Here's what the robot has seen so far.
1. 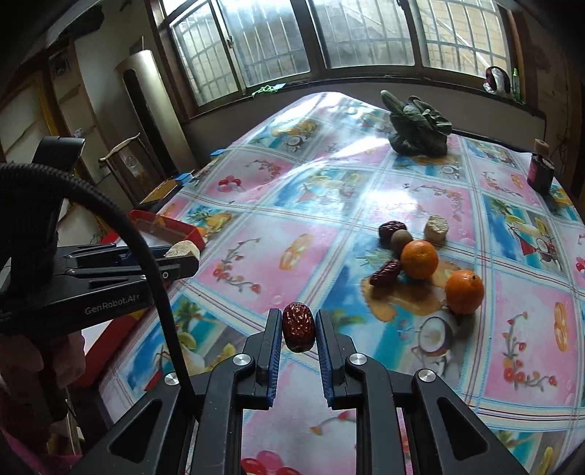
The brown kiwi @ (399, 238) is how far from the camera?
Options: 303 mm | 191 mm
191 mm
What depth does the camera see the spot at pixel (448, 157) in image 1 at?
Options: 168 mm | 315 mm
315 mm
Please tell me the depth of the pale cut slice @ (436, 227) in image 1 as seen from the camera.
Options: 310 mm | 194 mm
194 mm
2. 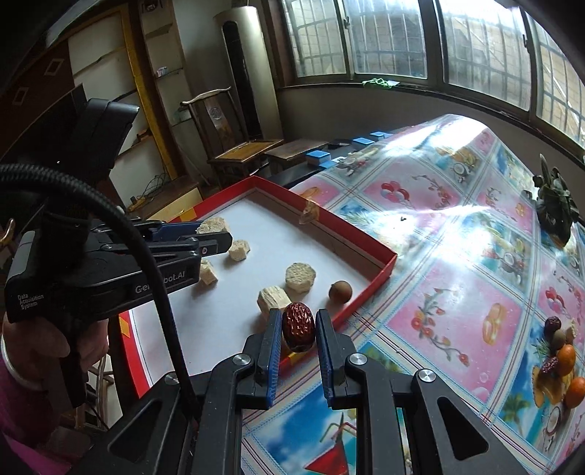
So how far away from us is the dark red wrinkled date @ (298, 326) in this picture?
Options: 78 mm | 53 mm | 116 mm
116 mm
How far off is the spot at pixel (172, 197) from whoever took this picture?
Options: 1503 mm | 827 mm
1503 mm
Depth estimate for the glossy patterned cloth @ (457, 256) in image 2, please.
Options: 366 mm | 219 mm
219 mm
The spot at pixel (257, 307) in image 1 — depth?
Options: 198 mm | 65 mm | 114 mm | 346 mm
198 mm
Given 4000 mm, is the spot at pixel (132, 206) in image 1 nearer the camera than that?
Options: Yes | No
Yes
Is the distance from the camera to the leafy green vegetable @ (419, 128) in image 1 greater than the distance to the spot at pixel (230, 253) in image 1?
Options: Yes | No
Yes
